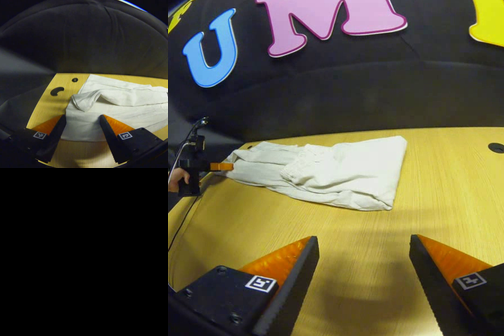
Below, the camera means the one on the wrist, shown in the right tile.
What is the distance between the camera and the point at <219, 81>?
Approx. 486 mm.
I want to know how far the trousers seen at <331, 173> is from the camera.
Approx. 348 mm.
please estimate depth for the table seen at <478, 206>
Approx. 221 mm.
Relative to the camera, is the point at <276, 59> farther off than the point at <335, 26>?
Yep.
